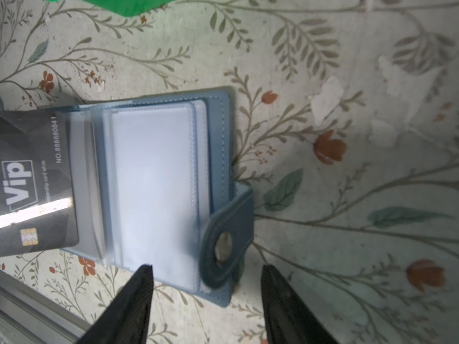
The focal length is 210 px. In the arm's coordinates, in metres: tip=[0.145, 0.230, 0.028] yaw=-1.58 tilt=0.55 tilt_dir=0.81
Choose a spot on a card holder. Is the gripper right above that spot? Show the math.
Card holder: at (223, 123)
Where the gripper would land: (221, 254)
Offset right in the picture: about 0.004 m
Offset up in the picture: about 0.065 m
Picture right, in the arm's axes = (cos(yaw), sin(yaw)) = (cos(-1.58), sin(-1.58)) = (-0.009, -1.000)
Picture up, in the arm's axes = (-sin(yaw), cos(yaw)) = (1.000, -0.009)
Move = offset right * picture right + offset up * picture up = 0.004 * (-0.009, -1.000) + 0.065 * (1.000, -0.009) = (0.065, -0.005) m
Goal = tip + move = (0.145, 0.230) + (0.065, -0.005) = (0.210, 0.225) m
Length of the move = sqrt(0.065^2 + (-0.005)^2) = 0.065 m
Lined up (within 0.02 m)? 0.065 >= 0.02, so no
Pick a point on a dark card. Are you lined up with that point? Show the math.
Dark card: at (17, 170)
Where the gripper would land: (221, 254)
Offset right in the picture: about -0.116 m
Offset up in the picture: about 0.041 m
Picture right, in the arm's axes = (cos(yaw), sin(yaw)) = (cos(-1.58), sin(-1.58)) = (-0.009, -1.000)
Picture up, in the arm's axes = (-sin(yaw), cos(yaw)) = (1.000, -0.009)
Move = offset right * picture right + offset up * picture up = -0.116 * (-0.009, -1.000) + 0.041 * (1.000, -0.009) = (0.042, 0.116) m
Goal = tip + move = (0.145, 0.230) + (0.042, 0.116) = (0.187, 0.346) m
Length of the move = sqrt(0.042^2 + 0.116^2) = 0.123 m
Lined up (within 0.02 m)? 0.123 >= 0.02, so no
